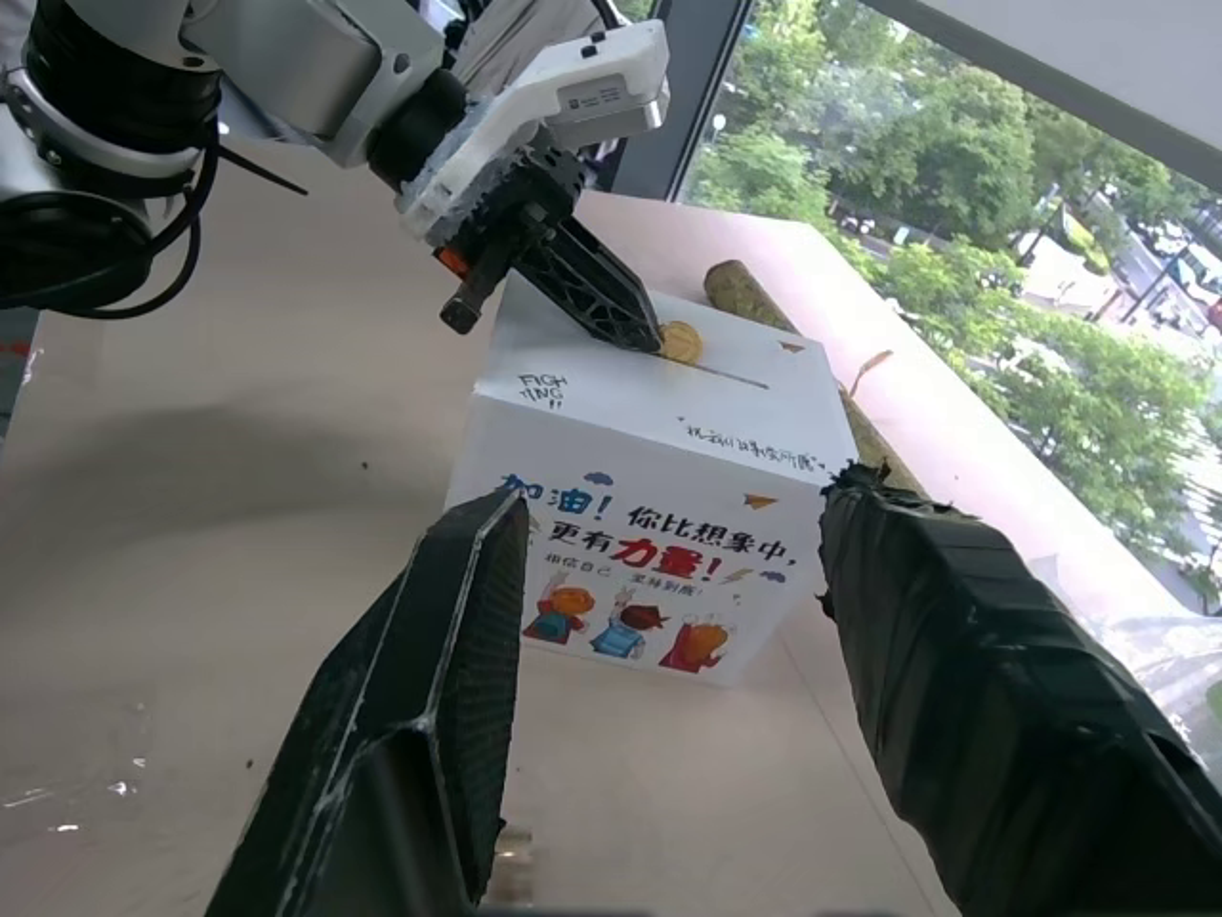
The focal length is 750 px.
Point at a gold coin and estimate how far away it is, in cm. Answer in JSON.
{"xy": [680, 339], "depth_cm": 35.6}
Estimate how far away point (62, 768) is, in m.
0.277
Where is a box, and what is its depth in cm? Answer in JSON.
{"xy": [673, 478], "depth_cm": 31.8}
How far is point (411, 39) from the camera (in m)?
0.271
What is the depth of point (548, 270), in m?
0.318
